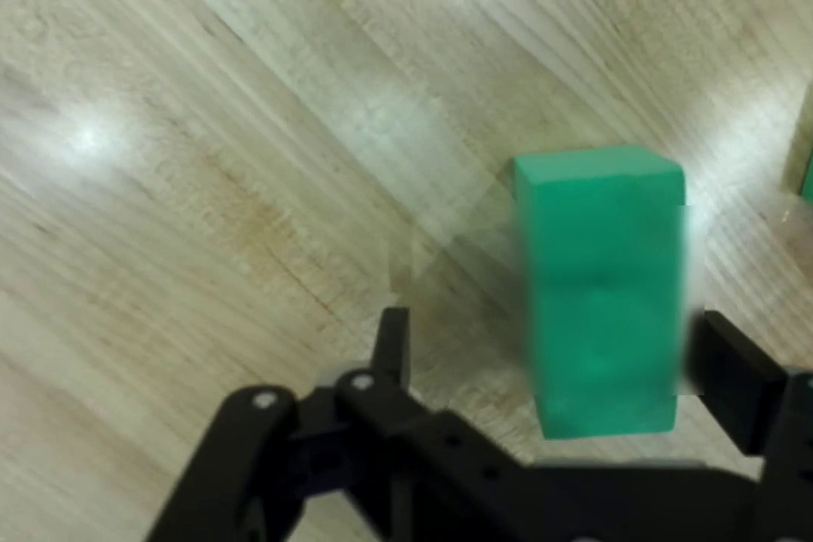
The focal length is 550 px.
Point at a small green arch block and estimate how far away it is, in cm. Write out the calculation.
Pixel: (607, 302)
Edge pixels: (527, 296), (684, 286)
Apparent span = sqrt((684 - 527)^2 + (296 - 286)^2) = 157 px
Real span ≈ 4.0 cm
Depth = focal length * real span / apparent span = 550 * 4.0 / 157 = 14.0 cm
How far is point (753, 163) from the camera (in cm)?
16.7
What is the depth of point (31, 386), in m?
0.189
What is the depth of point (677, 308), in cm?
14.5
